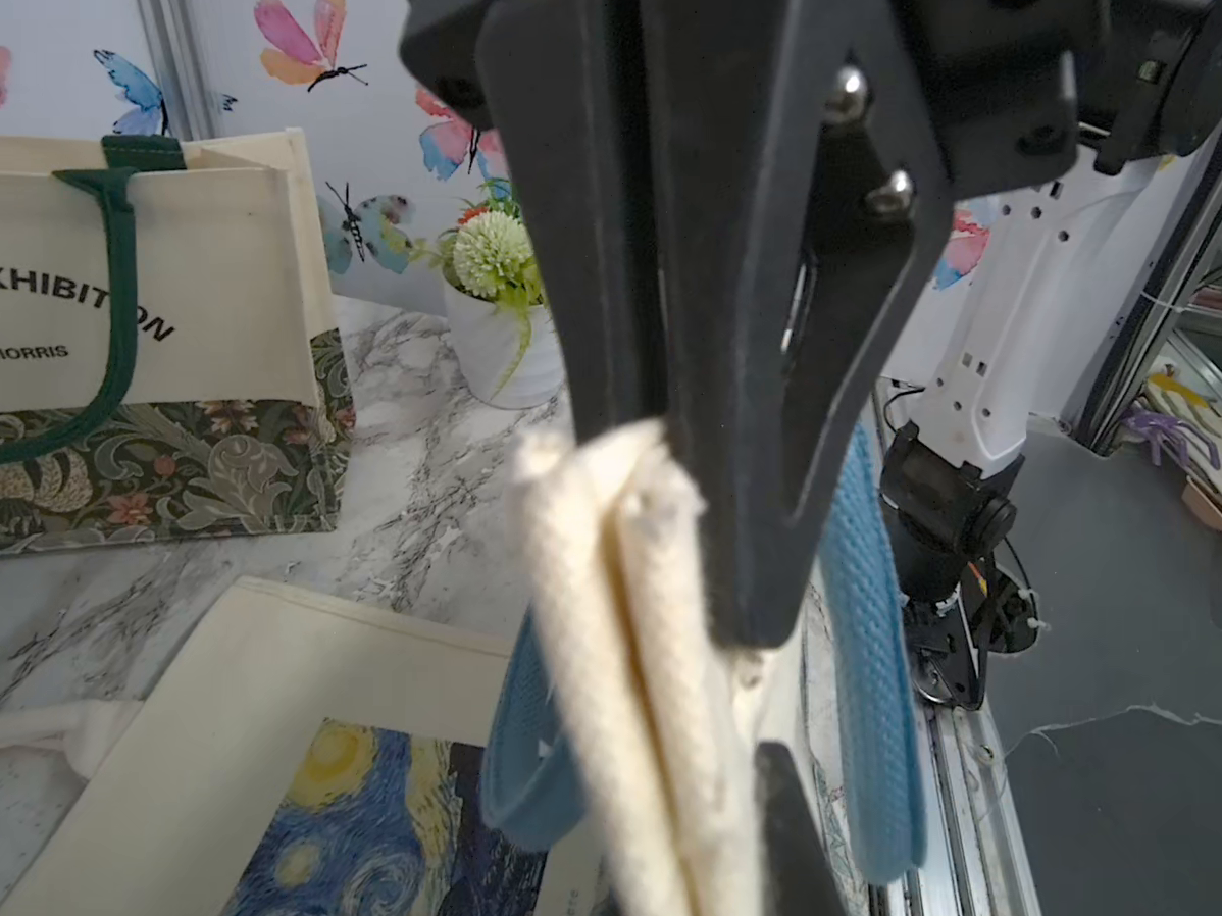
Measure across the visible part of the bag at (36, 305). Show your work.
True size ≈ 24.8 cm
Opposite edges: (36, 139), (36, 550)
Apparent size = 550 − 139 = 411 px
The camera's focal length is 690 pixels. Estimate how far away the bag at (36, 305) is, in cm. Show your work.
Depth = focal length × true size ÷ apparent size = 690 × 24.8 ÷ 411 = 41.6 cm
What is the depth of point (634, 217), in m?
0.07
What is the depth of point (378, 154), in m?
0.74
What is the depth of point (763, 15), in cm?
6.2
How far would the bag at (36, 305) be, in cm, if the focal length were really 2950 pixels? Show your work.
Depth = focal length × true size ÷ apparent size = 2950 × 24.8 ÷ 411 = 178.0 cm
